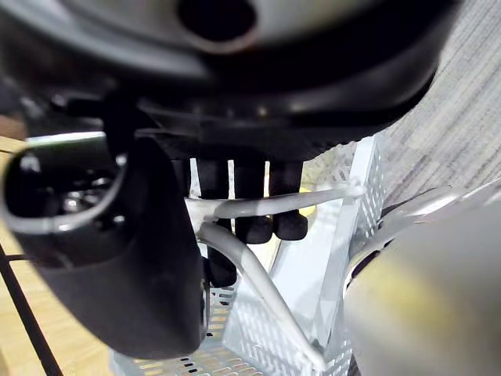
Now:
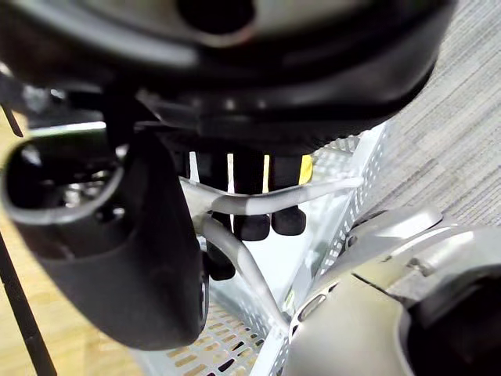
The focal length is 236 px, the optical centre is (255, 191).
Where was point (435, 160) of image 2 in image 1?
[428, 157]
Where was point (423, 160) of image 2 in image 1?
[415, 159]
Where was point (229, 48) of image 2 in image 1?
on the gripper
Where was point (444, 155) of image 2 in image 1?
[436, 149]
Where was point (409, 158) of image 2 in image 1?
[400, 159]
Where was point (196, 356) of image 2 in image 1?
out of view
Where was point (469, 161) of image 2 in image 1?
[463, 151]
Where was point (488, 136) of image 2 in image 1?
[478, 122]
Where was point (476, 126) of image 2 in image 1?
[463, 114]
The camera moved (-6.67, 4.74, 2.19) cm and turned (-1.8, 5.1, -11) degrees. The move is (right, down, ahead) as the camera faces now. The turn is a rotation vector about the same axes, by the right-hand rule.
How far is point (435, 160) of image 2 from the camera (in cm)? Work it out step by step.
In image 1: (428, 157)
Lens distortion: small
Corrected for the turn = (428, 157) rotated by (1.8, -5.1, 11) degrees = (402, 182)
Disparity in x = 402 - 435 = -33 px
Pixels from centre = 402 - 255 = 147 px
Depth = (focal length * move right - pixels from centre * move ahead) / disparity = (236 * (-6.67) - 147 * 2.19) / (-33) = (-1574.12 - 321.93) / (-33) = -1896.05 / (-33) = 57.5 cm
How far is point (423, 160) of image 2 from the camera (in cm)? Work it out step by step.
In image 1: (415, 159)
Lens distortion: small
Corrected for the turn = (415, 159) rotated by (1.8, -5.1, 11) degrees = (390, 181)
Disparity in x = 390 - 423 = -33 px
Pixels from centre = 390 - 255 = 135 px
Depth = (focal length * move right - pixels from centre * move ahead) / disparity = (236 * (-6.67) - 135 * 2.19) / (-33) = (-1574.12 - 295.65) / (-33) = -1869.77 / (-33) = 56.7 cm
